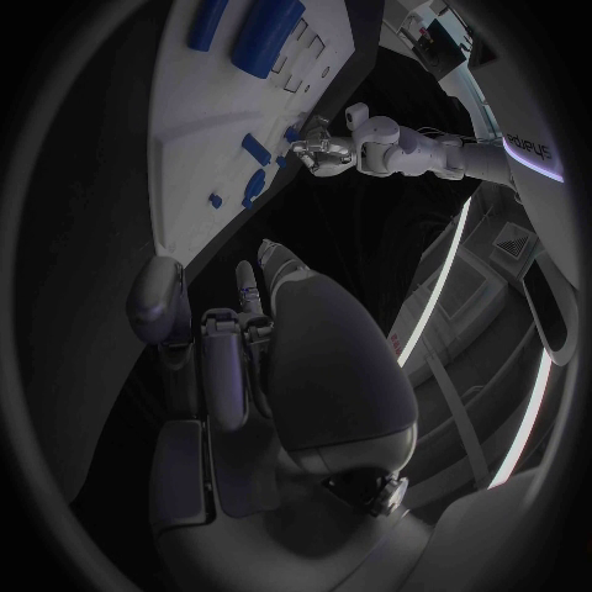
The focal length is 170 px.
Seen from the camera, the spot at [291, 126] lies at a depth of 10.3 in.
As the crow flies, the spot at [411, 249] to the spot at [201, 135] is 49.2 in.
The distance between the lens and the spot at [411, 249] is 37.7 in.
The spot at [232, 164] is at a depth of 7.0 in.
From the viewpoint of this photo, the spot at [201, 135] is 4.0 in away.
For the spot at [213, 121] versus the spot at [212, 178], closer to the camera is the spot at [213, 121].
